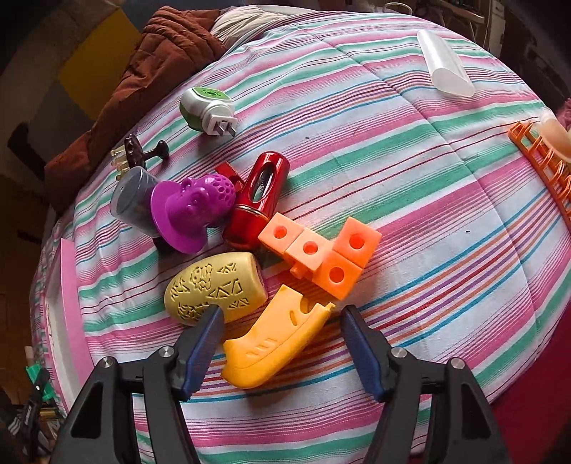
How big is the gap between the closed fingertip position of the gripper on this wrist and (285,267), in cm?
2.7

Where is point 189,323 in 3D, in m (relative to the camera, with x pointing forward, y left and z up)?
(0.131, 0.061, -0.050)

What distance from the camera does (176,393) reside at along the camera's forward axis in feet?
0.184

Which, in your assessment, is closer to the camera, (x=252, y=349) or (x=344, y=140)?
(x=252, y=349)

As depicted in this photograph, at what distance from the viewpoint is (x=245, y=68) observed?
0.228 metres

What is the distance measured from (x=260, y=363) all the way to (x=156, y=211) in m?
0.109

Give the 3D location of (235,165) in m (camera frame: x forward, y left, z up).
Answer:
(0.180, 0.040, 0.074)

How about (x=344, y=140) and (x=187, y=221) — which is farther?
(x=344, y=140)

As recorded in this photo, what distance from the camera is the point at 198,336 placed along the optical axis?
8.4 centimetres

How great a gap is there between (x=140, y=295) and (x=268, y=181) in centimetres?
15.7

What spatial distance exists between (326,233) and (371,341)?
0.075m

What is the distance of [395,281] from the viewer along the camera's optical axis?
11.5cm

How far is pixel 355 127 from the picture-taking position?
0.505 ft

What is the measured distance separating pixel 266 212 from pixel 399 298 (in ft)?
0.320

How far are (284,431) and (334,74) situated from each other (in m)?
0.326

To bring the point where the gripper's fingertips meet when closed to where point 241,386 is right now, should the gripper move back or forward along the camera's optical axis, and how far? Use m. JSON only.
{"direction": "back", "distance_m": 0.031}

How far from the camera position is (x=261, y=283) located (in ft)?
0.408

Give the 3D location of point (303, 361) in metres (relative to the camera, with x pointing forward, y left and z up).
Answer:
(0.118, -0.013, -0.067)

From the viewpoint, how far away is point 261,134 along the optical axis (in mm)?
183

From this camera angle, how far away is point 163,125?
0.248m

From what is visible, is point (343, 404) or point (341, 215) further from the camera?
point (341, 215)

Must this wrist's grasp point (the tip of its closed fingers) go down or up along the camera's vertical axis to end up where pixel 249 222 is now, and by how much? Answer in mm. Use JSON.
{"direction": "up", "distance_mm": 53}

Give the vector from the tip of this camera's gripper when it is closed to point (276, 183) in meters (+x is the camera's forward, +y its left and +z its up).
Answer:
(0.015, 0.004, 0.080)

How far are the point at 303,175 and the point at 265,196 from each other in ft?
0.123

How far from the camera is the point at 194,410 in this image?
0.413 ft
